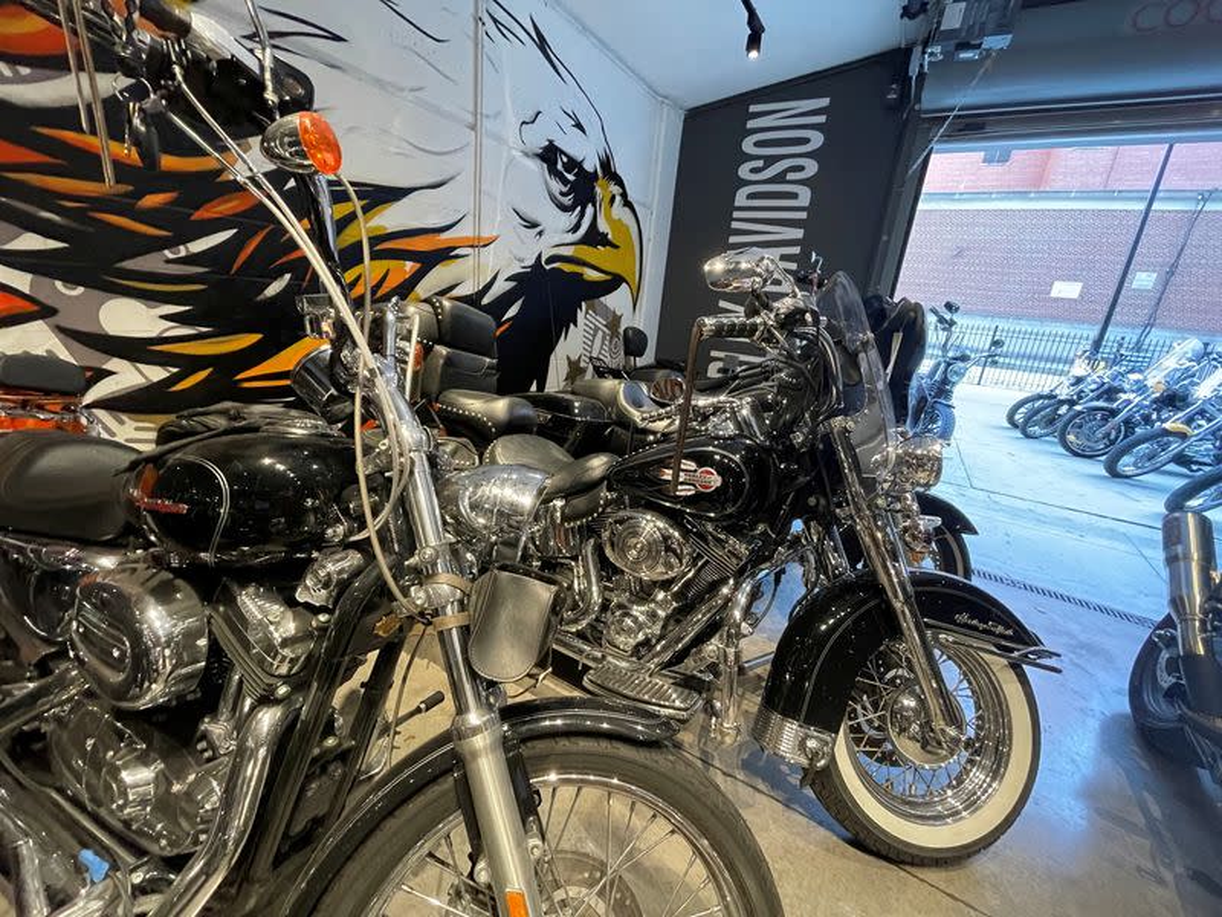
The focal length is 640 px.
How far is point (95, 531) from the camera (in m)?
1.054
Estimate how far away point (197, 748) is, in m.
1.009
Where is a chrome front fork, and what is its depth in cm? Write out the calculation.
Pixel: (898, 592)
Endpoints: (831, 421), (953, 745)
Size in pixels = √((953 − 831)² + (745 − 421)²) = 346 px
Real size ≈ 74.0 cm
Distance from the camera = focal length × real size / size in pixels = 640 × 74.0 / 346 = 136.9 cm
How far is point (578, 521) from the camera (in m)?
1.558
